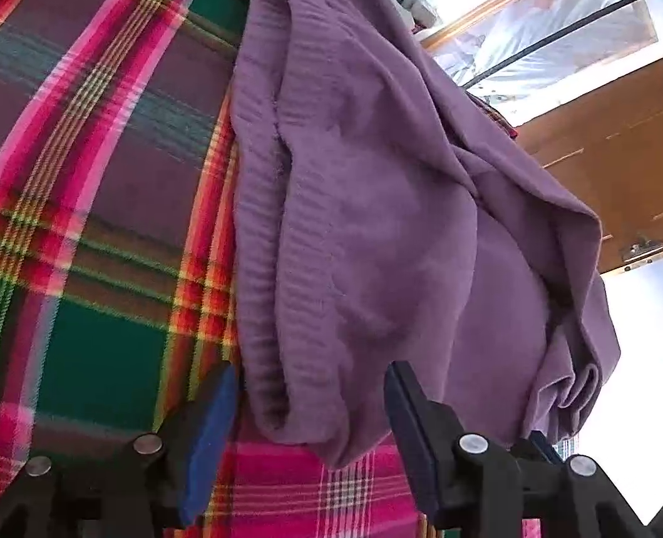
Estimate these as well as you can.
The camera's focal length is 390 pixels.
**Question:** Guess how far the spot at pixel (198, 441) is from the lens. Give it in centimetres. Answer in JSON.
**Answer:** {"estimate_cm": 8.0}

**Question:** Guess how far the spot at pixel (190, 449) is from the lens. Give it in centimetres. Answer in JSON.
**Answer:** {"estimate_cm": 7.6}

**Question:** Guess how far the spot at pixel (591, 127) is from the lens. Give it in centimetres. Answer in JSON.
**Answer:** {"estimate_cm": 142.2}

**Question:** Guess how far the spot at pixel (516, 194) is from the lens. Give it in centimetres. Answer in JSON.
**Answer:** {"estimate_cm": 25.2}

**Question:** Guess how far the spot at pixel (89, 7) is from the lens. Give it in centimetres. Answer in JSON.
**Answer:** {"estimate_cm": 11.5}

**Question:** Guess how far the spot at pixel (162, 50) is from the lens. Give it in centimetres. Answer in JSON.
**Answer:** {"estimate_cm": 14.2}

